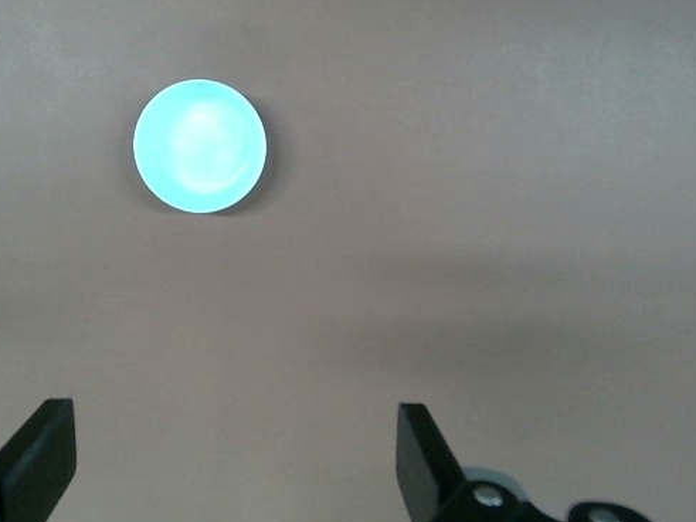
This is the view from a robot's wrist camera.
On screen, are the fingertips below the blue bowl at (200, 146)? yes
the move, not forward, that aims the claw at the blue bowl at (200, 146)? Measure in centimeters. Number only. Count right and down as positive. -6.0, -8.2
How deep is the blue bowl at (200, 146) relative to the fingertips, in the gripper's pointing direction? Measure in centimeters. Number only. 38.0
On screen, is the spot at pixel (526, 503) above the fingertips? no
